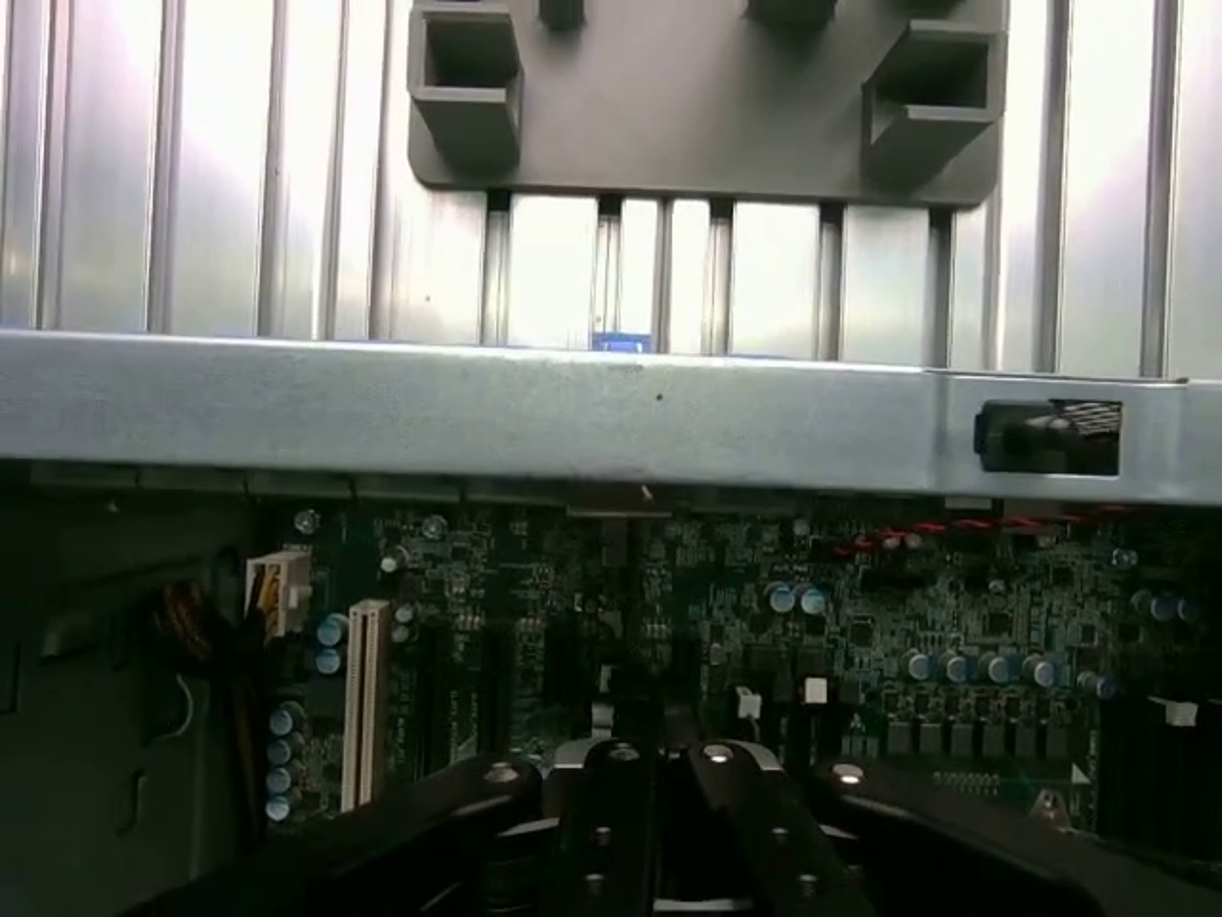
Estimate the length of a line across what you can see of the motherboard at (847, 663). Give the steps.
Real size ≈ 30.8 cm
Endpoints: (275, 665), (1207, 663)
Size in pixels = √((1207 − 275)² + (665 − 663)²) = 932 px
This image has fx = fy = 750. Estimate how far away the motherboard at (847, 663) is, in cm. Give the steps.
Depth = focal length × real size / size in pixels = 750 × 30.8 / 932 = 24.8 cm
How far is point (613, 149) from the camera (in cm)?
26.6
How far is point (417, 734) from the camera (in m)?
0.245
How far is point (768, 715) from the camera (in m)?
0.239
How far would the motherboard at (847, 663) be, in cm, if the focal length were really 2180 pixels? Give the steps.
Depth = focal length × real size / size in pixels = 2180 × 30.8 / 932 = 72.0 cm
